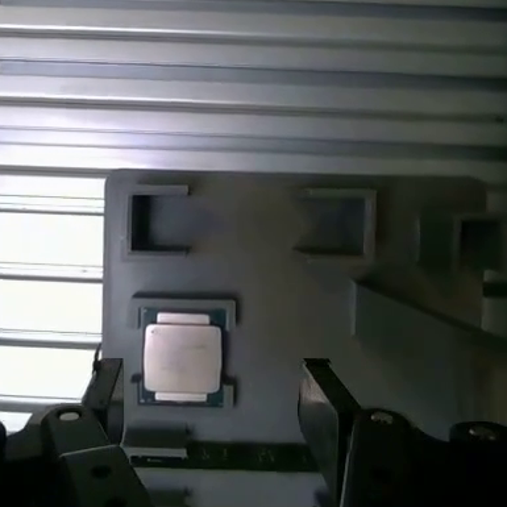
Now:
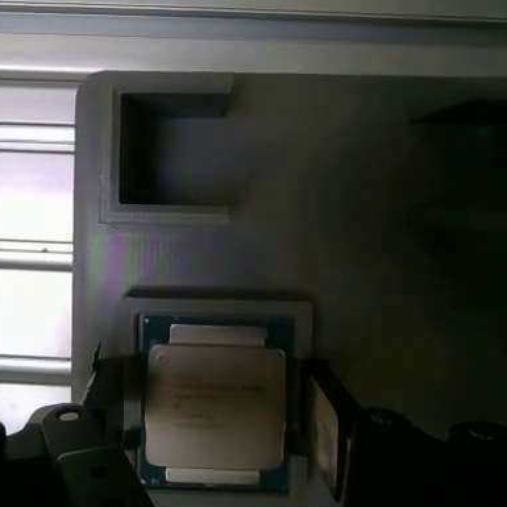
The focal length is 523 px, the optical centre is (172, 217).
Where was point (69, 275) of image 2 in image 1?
[100, 285]
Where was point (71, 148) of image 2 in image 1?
[102, 212]
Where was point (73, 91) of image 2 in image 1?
[103, 179]
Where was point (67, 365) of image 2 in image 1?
[100, 338]
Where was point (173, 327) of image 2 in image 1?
[159, 314]
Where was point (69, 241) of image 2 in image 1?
[100, 266]
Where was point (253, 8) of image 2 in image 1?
[206, 132]
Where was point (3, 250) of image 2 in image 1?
[61, 271]
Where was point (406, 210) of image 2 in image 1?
[291, 249]
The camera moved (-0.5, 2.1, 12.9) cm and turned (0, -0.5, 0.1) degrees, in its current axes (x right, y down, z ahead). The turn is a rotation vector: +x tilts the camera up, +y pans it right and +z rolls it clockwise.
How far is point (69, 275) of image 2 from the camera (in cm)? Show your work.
In image 1: (100, 285)
Lens distortion: small
Without the rotation = (100, 285) rotated by (0, 0.5, -0.1) degrees = (105, 285)
Parallax in x = 105 − 69 = 36 px
Pixels from centre = 105 − 172 = -67 px
Depth = (focal length × move right − pixels from centre × move ahead) / parallax = (523 × (-0.5) − (-67) × 12.9) / 36 = (-261.5 − (-864.3)) / 36 = 602.8 / 36 = 16.7 cm
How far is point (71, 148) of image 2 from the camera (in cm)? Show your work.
In image 1: (102, 212)
Lens distortion: small
Without the rotation = (102, 212) rotated by (0, 0.5, -0.1) degrees = (107, 212)
Parallax in y = 212 − 148 = 64 px
Pixels from centre = 212 − 217 = -5 px
Depth = (focal length × move down − pixels from centre × move ahead) / parallax = (523 × 2.1 − (-5) × 12.9) / 64 = (1098.3 − (-64.5)) / 64 = 1162.8 / 64 = 18.2 cm
